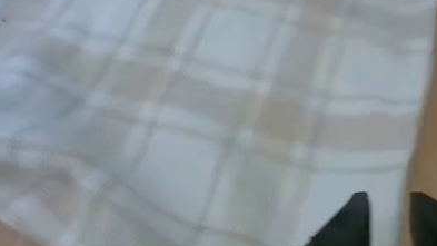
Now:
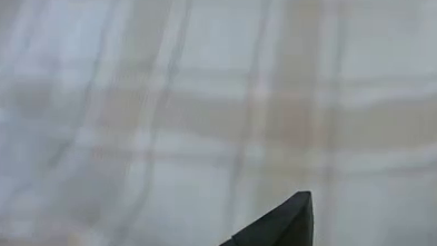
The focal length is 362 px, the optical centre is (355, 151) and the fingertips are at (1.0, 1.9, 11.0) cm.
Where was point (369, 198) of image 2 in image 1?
[338, 189]
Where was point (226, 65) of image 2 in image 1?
[234, 62]
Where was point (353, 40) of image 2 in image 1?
[346, 61]
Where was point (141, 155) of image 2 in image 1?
[145, 122]
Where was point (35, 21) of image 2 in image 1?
out of view
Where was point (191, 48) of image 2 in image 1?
[207, 43]
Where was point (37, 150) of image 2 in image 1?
[52, 100]
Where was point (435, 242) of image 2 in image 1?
[387, 232]
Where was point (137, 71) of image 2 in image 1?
[156, 54]
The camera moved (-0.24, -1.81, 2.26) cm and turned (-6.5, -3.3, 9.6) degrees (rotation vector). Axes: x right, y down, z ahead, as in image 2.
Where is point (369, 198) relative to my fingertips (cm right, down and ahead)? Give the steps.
Match in image 1: (338, 189)
Lens distortion: small
Without the rotation = (338, 189) rotated by (6.5, 3.3, -9.6) degrees = (362, 149)
Parallax in y = 149 − 198 = -49 px
Pixels from centre = 149 − 151 = -2 px
Depth = (focal length × move down − pixels from centre × move ahead) ÷ parallax = (362 × (-1.81) − (-2) × 2.26) ÷ (-49) = (-655.22 − (-4.52)) ÷ (-49) = -650.7 ÷ (-49) = 13.3 cm
Right of the camera = (x − centre x) × depth ÷ focal length = (369 − 355) × 13.3 ÷ 362 = 0.5 cm
Down from the camera = (y − centre y) × depth ÷ focal length = (198 − 151) × 13.3 ÷ 362 = 1.7 cm
Offset = (right, down, depth) − fingertips = (0.5, 1.7, 13.3) − (1.0, 1.9, 11.0) = (-0.5, -0.2, 2.3) cm
Would the fingertips close on that exact spot? no
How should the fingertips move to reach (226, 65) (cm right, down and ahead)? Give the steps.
Match in image 1: (234, 62)
Lens distortion: small
Without the rotation = (234, 62) rotated by (6.5, 3.3, -9.6) degrees = (237, 40)
Parallax in y = 40 − 65 = -25 px
Pixels from centre = 40 − 151 = -111 px
Depth = (focal length × move down − pixels from centre × move ahead) ÷ parallax = (362 × (-1.81) − (-111) × 2.26) ÷ (-25) = (-655.22 − (-250.86)) ÷ (-25) = -404.36 ÷ (-25) = 16.2 cm
Right of the camera = (x − centre x) × depth ÷ focal length = (226 − 355) × 16.2 ÷ 362 = -5.8 cm
Down from the camera = (y − centre y) × depth ÷ focal length = (65 − 151) × 16.2 ÷ 362 = -3.8 cm
Offset = (right, down, depth) − fingertips = (-5.8, -3.8, 16.2) − (1.0, 1.9, 11.0) = (-6.8, -5.7, 5.2) cm
Would the fingertips close on that exact spot? no
